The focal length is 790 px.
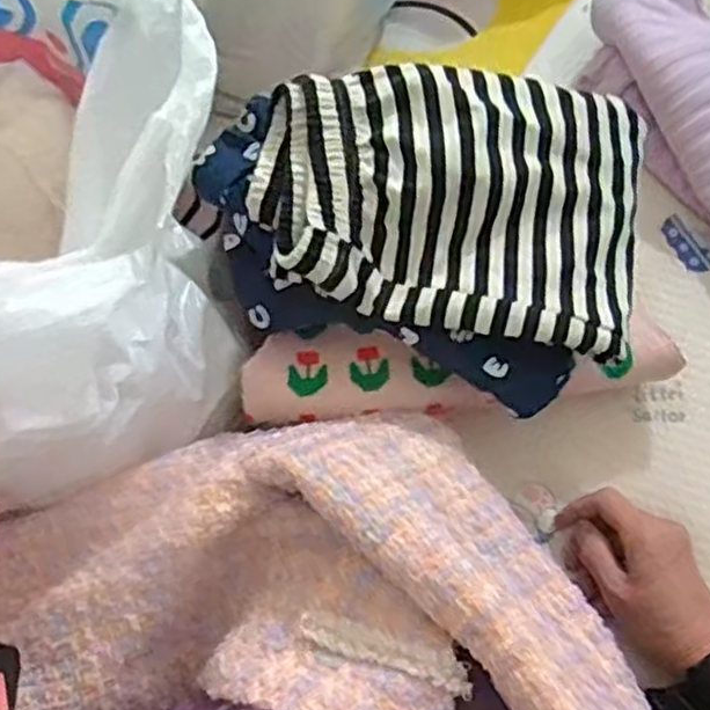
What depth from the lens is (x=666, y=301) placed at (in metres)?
0.580

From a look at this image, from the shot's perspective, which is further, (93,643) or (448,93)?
(448,93)

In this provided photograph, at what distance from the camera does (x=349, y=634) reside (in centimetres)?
40.7

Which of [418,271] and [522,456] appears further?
[522,456]

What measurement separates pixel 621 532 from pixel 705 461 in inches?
3.63

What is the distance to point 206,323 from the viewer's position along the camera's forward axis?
506mm

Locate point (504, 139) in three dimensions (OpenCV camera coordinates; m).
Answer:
(0.088, -0.122, 0.470)

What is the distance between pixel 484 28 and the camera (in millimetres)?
694

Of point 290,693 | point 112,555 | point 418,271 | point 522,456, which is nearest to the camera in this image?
point 290,693

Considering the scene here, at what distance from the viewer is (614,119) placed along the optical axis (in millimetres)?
498

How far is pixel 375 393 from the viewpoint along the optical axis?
0.509m

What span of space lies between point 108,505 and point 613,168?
359mm

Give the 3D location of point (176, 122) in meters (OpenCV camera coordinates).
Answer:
(-0.075, -0.098, 0.370)

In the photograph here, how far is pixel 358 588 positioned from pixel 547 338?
0.582 ft

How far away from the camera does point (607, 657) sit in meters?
0.412

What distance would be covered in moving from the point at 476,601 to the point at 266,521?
0.132m

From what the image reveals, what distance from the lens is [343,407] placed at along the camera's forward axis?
50.8cm

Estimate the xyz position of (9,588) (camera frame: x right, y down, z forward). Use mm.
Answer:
(-191, 133, 455)

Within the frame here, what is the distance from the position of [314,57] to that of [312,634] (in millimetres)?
431

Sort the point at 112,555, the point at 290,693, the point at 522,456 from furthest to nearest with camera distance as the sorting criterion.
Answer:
1. the point at 522,456
2. the point at 112,555
3. the point at 290,693

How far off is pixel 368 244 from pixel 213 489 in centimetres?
16.3

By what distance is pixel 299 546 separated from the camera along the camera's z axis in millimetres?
446

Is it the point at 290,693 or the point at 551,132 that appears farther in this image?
the point at 551,132
